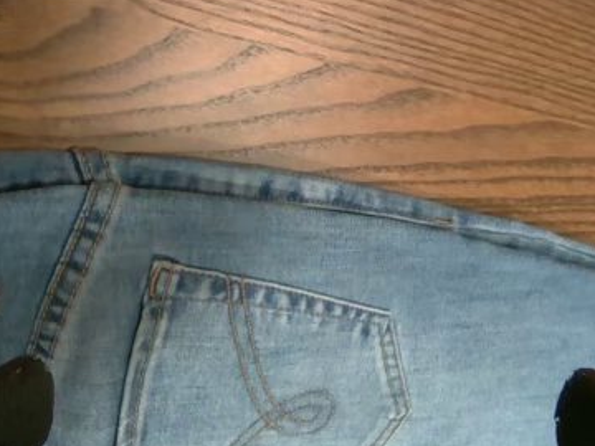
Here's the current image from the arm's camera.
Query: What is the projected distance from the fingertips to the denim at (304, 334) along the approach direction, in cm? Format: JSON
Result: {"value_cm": 12.5}
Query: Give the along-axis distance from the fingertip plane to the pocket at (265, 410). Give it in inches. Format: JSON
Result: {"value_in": 4.2}
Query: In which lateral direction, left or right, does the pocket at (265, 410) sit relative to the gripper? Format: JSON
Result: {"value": "left"}
